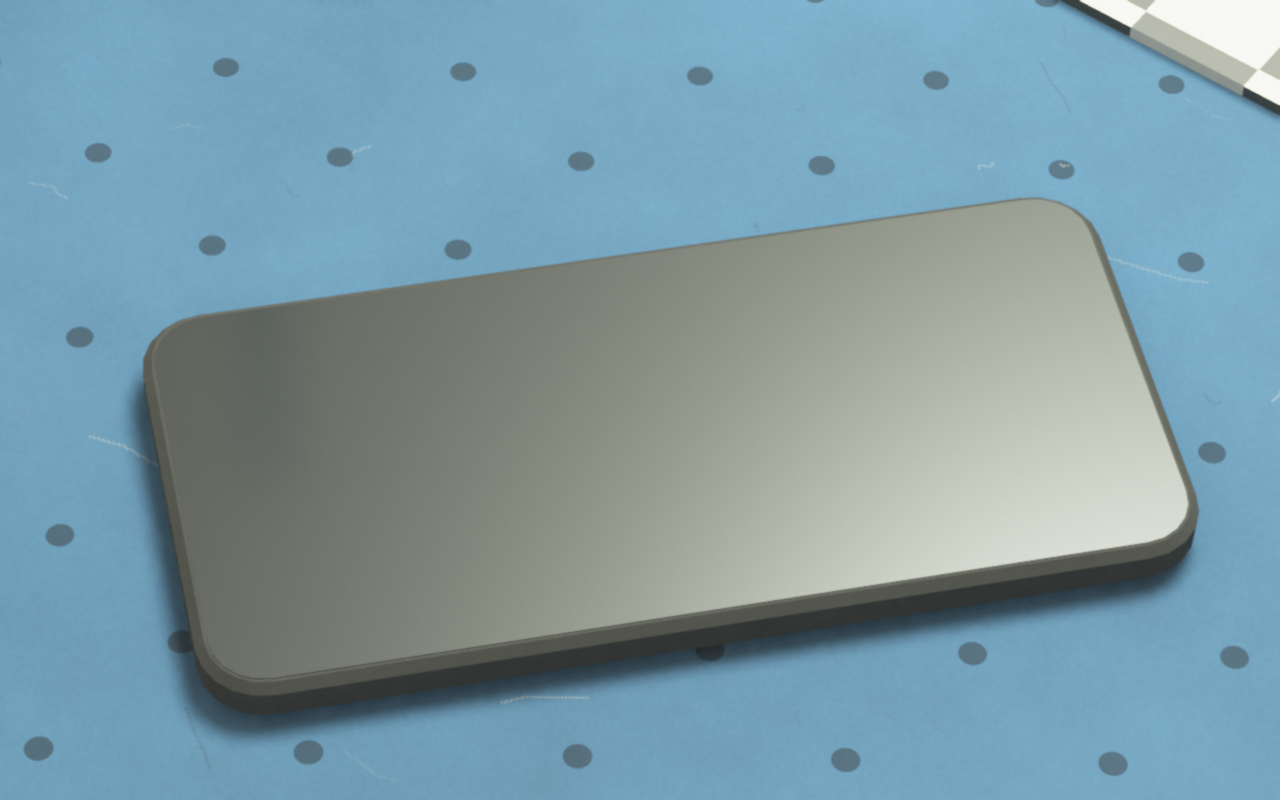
**Question:** Tell me how far into the scene the surface at column 458, row 381 sits, measured from the camera.
a: 128.0cm b: 71.8cm
**Answer:** b

**Question:** Give the depth of the phone @ column 658, row 453 relative to the camera.
a: 310.8cm b: 70.9cm c: 33.9cm d: 148.5cm
**Answer:** b

**Question:** Can you measure the phone @ column 658, row 453 to the surface at column 537, row 596?
a: 1.2cm b: 3.5cm c: 2.0cm d: 0.7cm
**Answer:** b

**Question:** How far is the surface at column 225, row 741 from me, looking through this camera?
a: 110.6cm b: 68.1cm c: 179.5cm
**Answer:** b

**Question:** What's the z-distance of the surface at column 261, row 531 from the camera?
a: 148.9cm b: 15.3cm c: 32.6cm d: 69.7cm
**Answer:** d

**Question:** Estimate the true distance between the surface at column 631, row 308 and the surface at column 261, row 531.
a: 7.5cm b: 5.1cm
**Answer:** a

